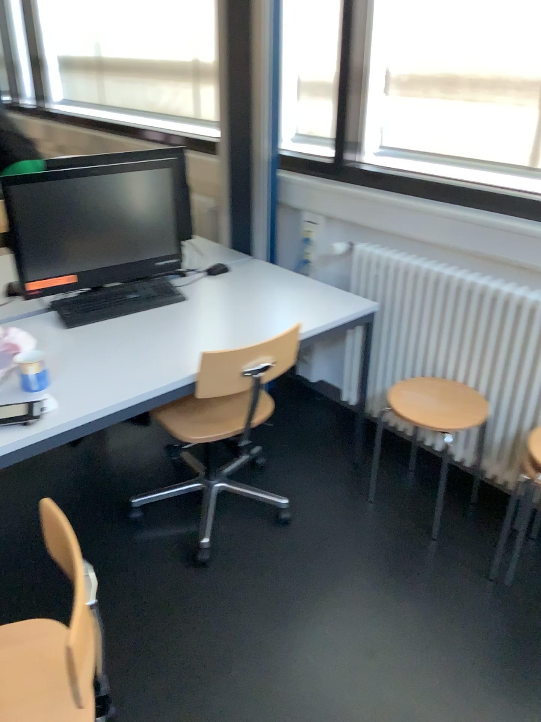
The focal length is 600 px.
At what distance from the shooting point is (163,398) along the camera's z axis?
5.60 ft

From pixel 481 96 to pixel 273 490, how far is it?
1.67 metres

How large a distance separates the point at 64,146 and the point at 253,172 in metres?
1.91

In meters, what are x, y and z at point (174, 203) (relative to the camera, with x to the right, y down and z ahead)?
(-0.35, -0.55, 2.19)

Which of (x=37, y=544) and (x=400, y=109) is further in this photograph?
(x=400, y=109)

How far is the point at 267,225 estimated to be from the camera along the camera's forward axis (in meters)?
2.76

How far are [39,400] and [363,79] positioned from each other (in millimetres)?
1940

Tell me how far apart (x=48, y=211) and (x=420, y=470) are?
1.72m

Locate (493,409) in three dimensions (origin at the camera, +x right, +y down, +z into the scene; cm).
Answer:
(81, 20, 217)

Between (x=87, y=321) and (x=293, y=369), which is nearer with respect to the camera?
(x=87, y=321)

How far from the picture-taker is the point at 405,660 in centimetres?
171

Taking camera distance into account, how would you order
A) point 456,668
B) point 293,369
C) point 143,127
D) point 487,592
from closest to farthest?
point 456,668 → point 487,592 → point 293,369 → point 143,127

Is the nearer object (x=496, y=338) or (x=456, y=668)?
(x=456, y=668)

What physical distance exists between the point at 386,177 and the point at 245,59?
72 centimetres

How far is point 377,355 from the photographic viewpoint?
2.52 metres

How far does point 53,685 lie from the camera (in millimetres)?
1196

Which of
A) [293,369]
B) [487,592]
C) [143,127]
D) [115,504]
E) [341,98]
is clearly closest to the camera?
[487,592]

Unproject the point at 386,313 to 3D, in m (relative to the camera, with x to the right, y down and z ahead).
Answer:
(0.47, -0.16, 2.43)

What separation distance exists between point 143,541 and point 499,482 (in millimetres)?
1284

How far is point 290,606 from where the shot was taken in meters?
1.87

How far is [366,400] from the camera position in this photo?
104 inches

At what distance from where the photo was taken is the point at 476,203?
2.13m

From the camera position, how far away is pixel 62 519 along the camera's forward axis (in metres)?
1.17
